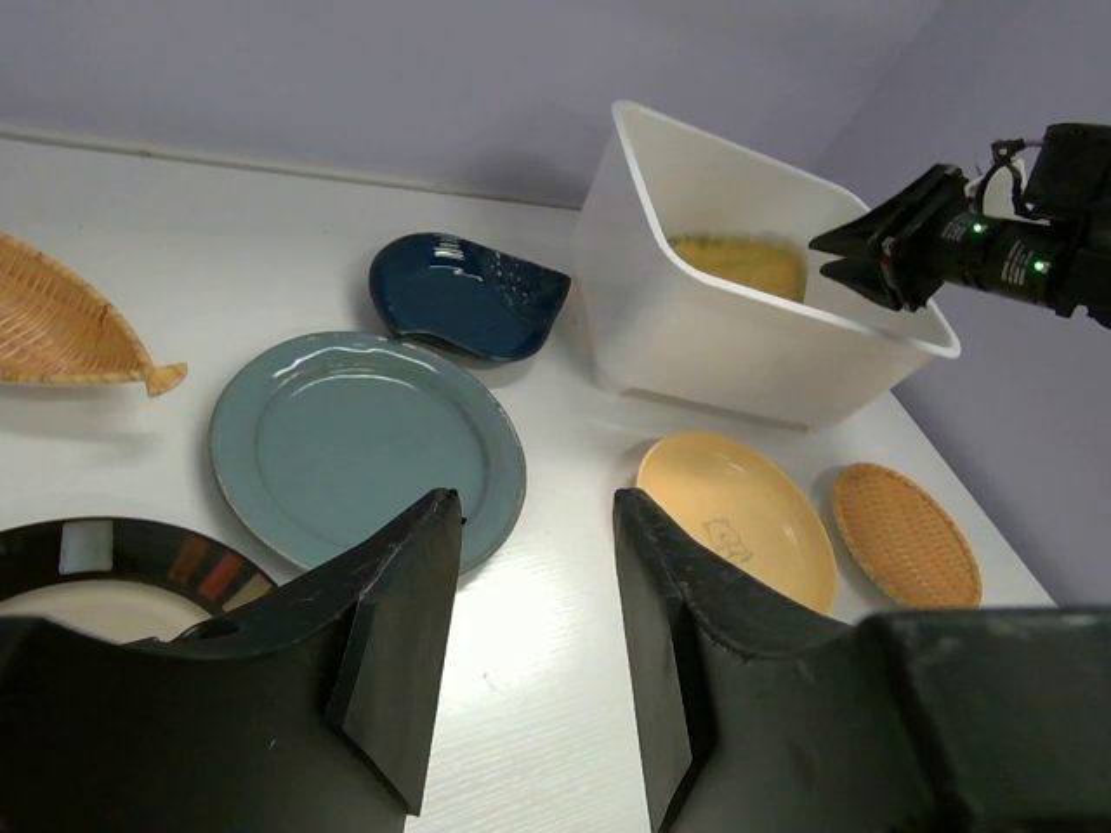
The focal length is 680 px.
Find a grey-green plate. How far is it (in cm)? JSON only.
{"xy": [337, 426], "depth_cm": 48.8}
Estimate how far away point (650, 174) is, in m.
0.698
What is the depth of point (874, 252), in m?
0.558
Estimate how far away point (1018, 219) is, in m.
0.515
